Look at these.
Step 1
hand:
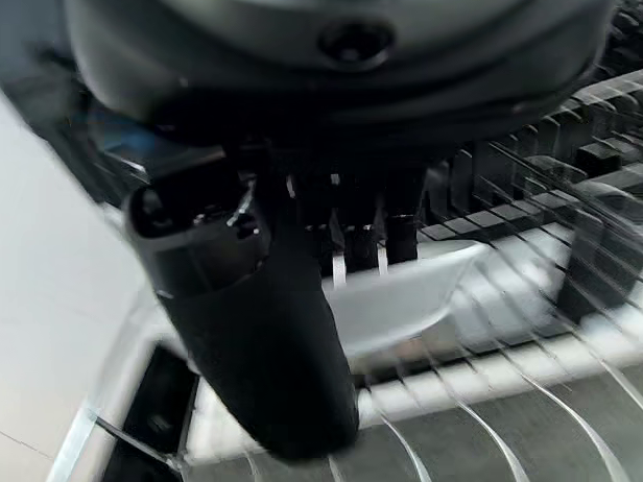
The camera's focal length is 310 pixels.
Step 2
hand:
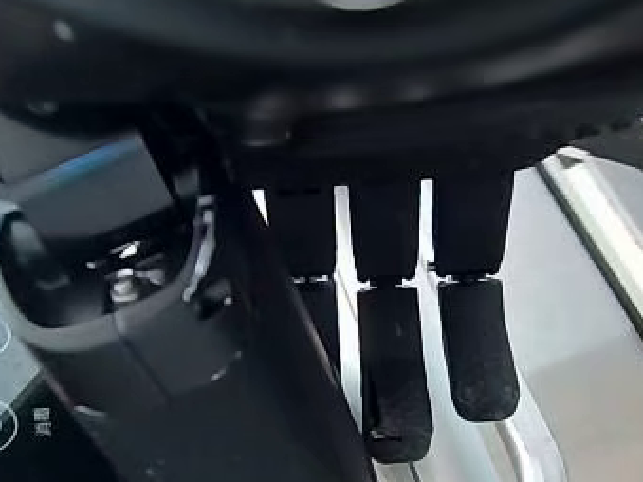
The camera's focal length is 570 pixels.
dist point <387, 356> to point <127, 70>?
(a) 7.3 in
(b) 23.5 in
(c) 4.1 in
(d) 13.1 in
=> (c)
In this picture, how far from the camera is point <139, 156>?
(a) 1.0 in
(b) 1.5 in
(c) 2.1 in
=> (c)
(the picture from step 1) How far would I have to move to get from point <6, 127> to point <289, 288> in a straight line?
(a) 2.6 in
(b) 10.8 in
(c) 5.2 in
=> (b)
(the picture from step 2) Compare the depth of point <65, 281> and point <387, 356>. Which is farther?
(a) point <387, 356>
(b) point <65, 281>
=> (a)
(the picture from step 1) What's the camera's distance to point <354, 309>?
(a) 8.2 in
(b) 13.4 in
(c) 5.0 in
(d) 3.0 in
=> (c)
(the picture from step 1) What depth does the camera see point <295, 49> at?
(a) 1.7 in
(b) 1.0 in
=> (a)
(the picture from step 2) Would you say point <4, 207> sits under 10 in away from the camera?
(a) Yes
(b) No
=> (a)
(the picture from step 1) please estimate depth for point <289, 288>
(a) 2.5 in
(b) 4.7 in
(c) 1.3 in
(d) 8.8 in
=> (a)
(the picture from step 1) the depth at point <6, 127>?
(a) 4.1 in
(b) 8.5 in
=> (b)
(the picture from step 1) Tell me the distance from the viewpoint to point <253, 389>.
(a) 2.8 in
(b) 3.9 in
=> (a)
